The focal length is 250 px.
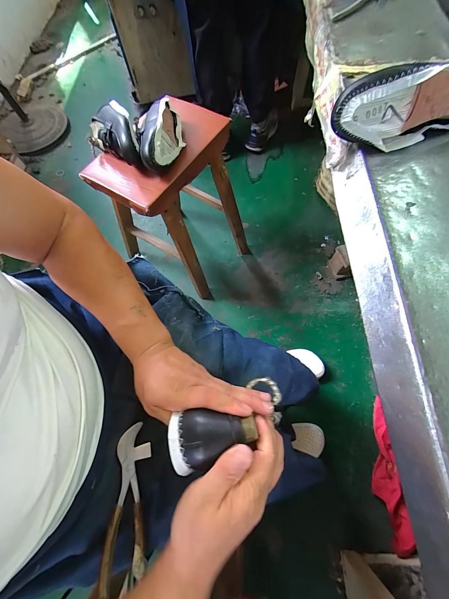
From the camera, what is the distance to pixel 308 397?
2.922 ft

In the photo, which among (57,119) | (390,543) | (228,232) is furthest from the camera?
(57,119)

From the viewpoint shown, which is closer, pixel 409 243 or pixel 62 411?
pixel 62 411

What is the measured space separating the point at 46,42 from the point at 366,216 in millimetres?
2400

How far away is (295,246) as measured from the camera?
111.9 cm

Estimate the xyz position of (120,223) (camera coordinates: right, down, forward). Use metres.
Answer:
(-0.369, -0.271, 0.894)

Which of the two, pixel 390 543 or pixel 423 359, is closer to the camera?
pixel 423 359

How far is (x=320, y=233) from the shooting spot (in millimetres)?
1128

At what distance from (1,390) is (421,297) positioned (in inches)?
16.34

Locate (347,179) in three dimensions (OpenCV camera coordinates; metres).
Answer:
(0.182, -0.178, 0.373)

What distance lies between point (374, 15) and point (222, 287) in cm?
84.0

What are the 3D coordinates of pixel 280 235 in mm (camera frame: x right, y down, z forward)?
(256, -292, 1141)

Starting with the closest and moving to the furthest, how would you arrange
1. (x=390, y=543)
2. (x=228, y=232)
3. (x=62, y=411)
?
(x=62, y=411) < (x=390, y=543) < (x=228, y=232)

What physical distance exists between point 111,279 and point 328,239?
1.020 meters

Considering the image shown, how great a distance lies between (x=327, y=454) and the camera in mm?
845

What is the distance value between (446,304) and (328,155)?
292mm

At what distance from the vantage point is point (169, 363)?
0.996 ft

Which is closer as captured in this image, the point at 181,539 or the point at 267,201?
the point at 181,539

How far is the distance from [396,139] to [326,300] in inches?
28.60

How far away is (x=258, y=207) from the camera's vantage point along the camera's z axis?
123.4cm

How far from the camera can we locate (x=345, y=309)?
3.319 ft

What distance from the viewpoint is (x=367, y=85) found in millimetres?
315

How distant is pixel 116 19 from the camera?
1039 millimetres
